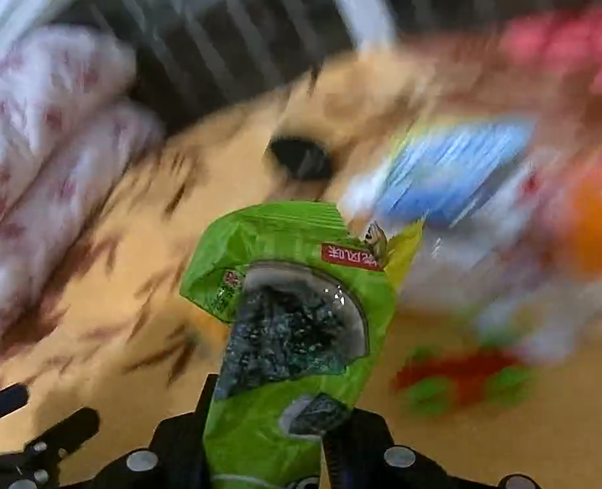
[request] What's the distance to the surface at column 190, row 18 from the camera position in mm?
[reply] 712 mm or so.
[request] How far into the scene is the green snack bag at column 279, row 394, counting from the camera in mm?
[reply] About 83 mm.
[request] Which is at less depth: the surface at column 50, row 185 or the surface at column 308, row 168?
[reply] The surface at column 308, row 168 is closer.
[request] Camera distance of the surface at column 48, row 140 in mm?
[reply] Roughly 502 mm.
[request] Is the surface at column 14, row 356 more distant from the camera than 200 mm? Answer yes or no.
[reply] Yes.
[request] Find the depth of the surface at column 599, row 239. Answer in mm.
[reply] It's 165 mm away.
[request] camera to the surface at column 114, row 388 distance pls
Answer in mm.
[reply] I'd estimate 266 mm.
